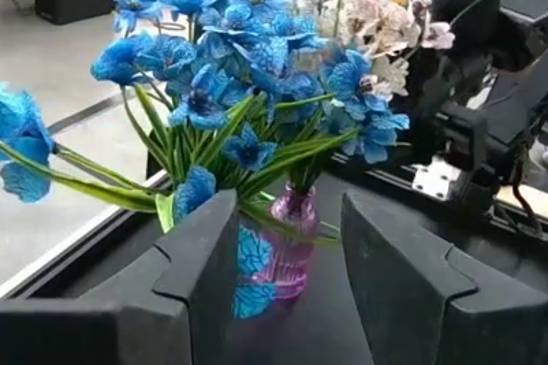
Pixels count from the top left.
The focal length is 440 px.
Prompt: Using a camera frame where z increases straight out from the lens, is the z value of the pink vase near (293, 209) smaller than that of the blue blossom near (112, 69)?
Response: no

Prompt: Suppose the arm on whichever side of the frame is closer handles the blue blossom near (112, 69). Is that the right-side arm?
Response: no

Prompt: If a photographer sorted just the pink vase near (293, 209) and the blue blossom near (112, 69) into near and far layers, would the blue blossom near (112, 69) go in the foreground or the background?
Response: the foreground

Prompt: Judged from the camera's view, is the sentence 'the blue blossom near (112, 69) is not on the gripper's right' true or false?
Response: true

